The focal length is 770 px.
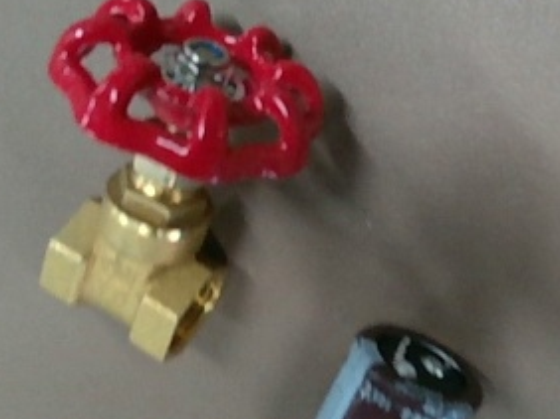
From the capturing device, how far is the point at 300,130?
0.474 feet

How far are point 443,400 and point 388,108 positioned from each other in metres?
0.063

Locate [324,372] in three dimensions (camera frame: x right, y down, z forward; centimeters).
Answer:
(1.1, 3.9, 18.7)

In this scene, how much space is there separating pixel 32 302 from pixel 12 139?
0.042 m

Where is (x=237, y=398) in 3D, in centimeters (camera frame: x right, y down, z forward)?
(-1.0, 4.7, 19.6)

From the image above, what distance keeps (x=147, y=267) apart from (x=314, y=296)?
40mm

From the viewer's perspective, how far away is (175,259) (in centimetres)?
16.9

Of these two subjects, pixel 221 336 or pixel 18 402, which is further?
pixel 18 402

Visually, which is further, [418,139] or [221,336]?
[221,336]

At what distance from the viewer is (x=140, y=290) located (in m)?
0.172

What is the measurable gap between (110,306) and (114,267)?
0.012 metres

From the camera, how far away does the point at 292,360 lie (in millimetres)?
189

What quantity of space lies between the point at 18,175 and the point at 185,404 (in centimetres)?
7.1

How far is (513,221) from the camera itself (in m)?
0.164

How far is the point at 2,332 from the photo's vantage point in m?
0.215

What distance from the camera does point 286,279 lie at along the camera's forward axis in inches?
7.29

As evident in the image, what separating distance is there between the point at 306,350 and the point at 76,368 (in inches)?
2.50

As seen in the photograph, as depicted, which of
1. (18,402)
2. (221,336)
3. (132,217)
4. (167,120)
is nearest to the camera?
(167,120)

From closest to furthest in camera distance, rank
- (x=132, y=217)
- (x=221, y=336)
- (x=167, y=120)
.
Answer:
1. (x=167, y=120)
2. (x=132, y=217)
3. (x=221, y=336)

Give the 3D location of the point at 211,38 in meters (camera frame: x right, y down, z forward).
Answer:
(-0.013, -0.034, 0.158)

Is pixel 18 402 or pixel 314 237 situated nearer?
pixel 314 237

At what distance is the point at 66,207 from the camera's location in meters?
0.201

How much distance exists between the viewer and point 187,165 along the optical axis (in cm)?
13.6
